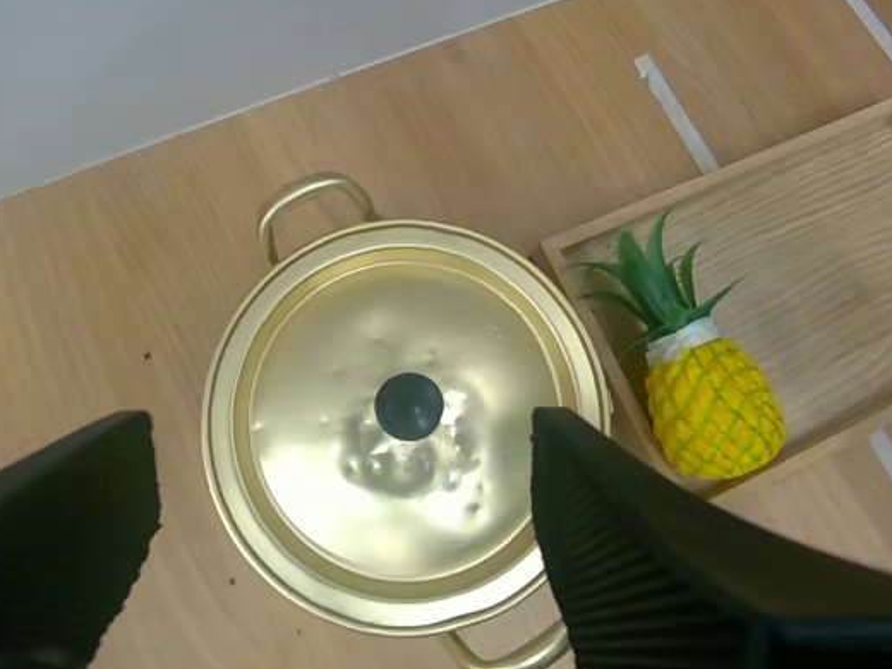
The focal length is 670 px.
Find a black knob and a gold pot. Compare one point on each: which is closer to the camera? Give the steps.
Black knob: pixel (410, 398), depth ~ 25.7 cm
Gold pot: pixel (385, 367), depth ~ 28.7 cm
Comparison: 25.7 < 28.7
Closer to the camera: black knob
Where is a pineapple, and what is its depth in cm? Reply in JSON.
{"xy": [716, 414], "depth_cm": 29.9}
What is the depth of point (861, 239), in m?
0.392
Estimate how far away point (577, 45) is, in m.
0.429
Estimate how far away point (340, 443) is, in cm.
27.8
